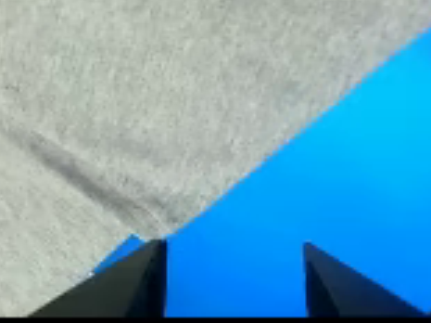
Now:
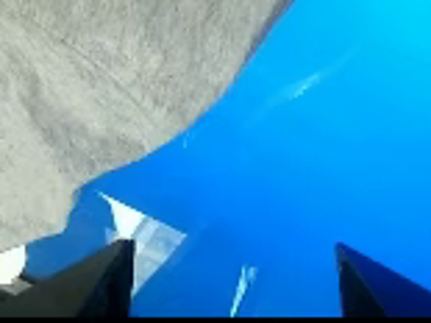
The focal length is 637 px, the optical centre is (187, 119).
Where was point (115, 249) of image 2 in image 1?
on the gripper
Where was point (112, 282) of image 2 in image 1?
on the gripper
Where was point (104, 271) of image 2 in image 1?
on the gripper
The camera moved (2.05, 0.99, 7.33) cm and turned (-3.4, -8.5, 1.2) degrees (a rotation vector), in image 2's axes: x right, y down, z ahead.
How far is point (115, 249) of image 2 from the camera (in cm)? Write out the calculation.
Match in image 1: it moves with the camera, so can't triangulate
Depth ≈ 15.6 cm
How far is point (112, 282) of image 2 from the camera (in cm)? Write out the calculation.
Match in image 1: it moves with the camera, so can't triangulate
Depth ≈ 14.4 cm
